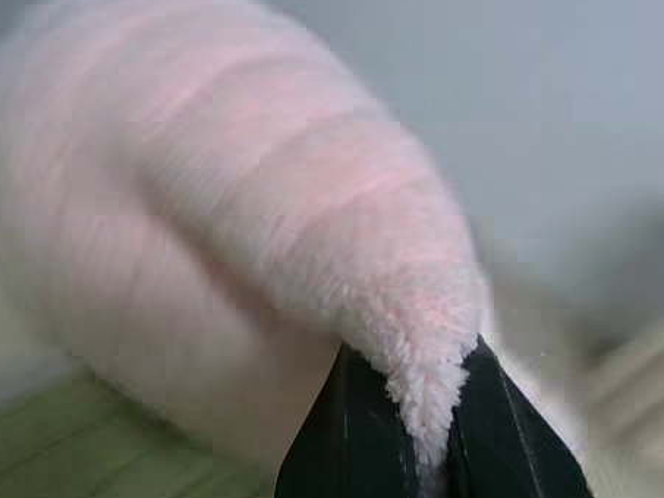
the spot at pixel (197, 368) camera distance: 3.8in
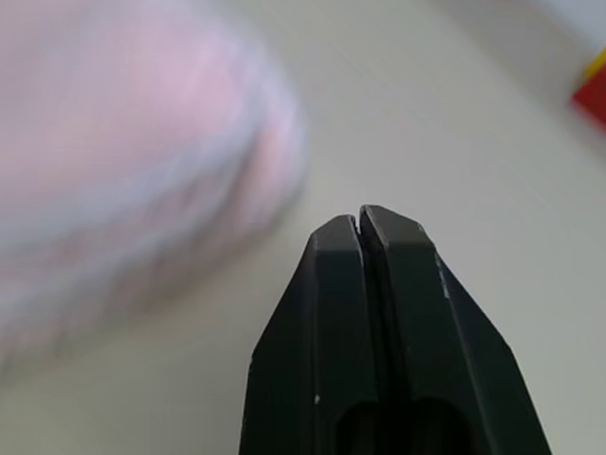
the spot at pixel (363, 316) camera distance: 2.6in
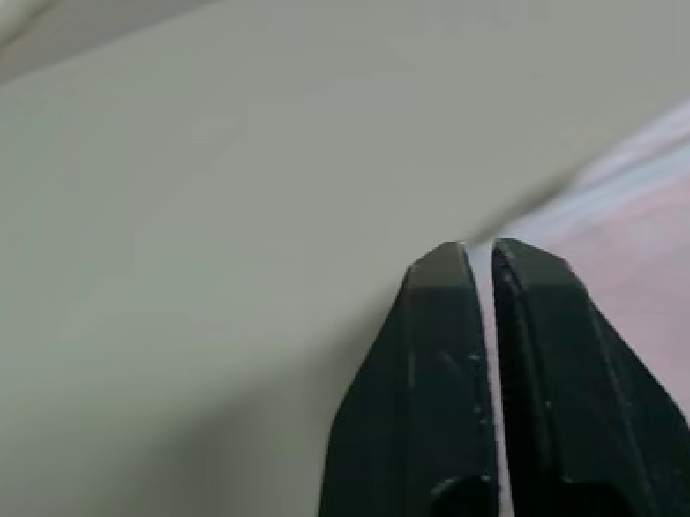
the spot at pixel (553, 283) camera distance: 3.1in
